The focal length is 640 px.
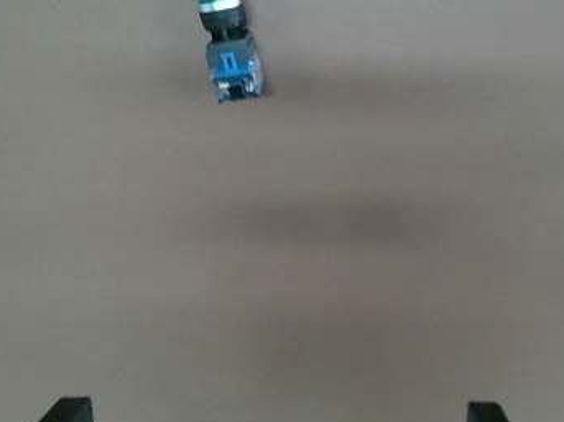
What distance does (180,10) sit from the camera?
1.461 ft

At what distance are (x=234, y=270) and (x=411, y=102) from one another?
190mm

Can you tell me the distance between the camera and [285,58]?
1.476 ft

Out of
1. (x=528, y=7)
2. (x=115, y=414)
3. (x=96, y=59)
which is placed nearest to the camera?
(x=528, y=7)

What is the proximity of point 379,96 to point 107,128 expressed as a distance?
20.1 cm

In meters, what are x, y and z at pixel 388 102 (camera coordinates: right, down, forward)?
(0.078, -0.079, 0.454)

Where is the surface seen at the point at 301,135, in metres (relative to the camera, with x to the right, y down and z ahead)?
(0.015, -0.056, 0.468)

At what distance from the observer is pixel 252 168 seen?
0.48m

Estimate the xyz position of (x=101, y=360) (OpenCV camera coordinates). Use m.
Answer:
(-0.150, 0.125, 0.549)

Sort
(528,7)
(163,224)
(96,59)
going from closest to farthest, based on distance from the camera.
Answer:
(528,7) < (96,59) < (163,224)

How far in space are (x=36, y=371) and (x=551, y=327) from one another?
0.43m

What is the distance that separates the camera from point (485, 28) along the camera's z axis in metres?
0.43

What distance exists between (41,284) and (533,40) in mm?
421

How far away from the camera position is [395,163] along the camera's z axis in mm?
468

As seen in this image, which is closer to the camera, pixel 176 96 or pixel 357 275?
pixel 176 96

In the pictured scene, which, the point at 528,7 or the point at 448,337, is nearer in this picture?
the point at 528,7

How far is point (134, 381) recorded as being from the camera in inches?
21.77

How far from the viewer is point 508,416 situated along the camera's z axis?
0.54 metres

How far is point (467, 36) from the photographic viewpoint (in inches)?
17.04

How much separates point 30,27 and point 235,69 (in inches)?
6.16

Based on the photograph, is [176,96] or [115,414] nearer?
[176,96]

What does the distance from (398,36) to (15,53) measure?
0.27 metres

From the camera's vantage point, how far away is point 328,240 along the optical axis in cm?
49.4
